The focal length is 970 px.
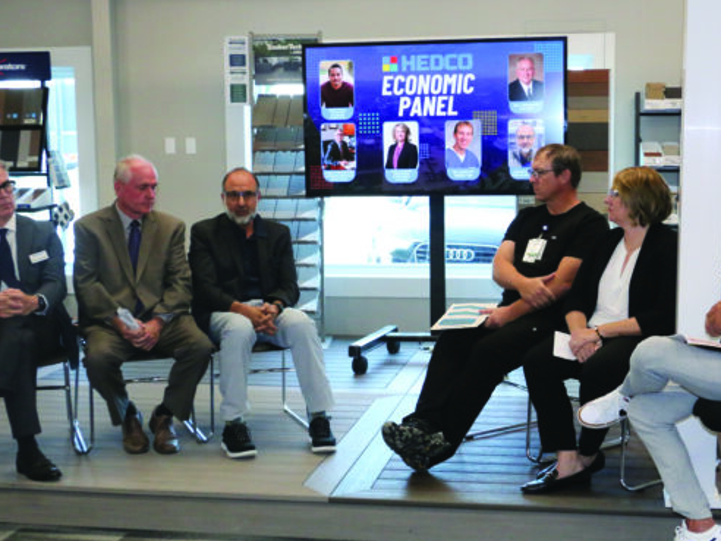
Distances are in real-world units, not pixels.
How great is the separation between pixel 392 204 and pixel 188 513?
4211mm

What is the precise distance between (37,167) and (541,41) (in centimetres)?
365

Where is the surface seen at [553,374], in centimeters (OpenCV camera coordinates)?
(68, 37, 340)

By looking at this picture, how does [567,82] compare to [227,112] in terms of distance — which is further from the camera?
[227,112]

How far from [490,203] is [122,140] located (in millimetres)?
2821

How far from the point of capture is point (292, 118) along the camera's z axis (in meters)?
6.50

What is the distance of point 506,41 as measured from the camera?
5371 mm

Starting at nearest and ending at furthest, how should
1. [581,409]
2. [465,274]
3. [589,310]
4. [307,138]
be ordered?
[581,409], [589,310], [307,138], [465,274]

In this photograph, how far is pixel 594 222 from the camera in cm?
379

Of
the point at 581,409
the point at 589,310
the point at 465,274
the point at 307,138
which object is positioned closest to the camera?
the point at 581,409

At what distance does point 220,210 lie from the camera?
7.32m

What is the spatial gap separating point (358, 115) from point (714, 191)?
2.91 metres

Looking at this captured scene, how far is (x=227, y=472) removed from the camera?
3.66m

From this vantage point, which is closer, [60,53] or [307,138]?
[307,138]

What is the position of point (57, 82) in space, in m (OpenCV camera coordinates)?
(-2.32, -1.44, 7.58)

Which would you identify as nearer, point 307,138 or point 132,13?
point 307,138

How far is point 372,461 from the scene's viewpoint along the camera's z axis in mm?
3757

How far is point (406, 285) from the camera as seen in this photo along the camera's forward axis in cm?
710

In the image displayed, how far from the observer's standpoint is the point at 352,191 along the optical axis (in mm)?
5722

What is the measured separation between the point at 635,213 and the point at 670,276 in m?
0.26

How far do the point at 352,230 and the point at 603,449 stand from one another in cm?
383

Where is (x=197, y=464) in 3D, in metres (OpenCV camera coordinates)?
(-0.63, 0.75, 3.79)

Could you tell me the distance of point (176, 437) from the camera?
4.08 m
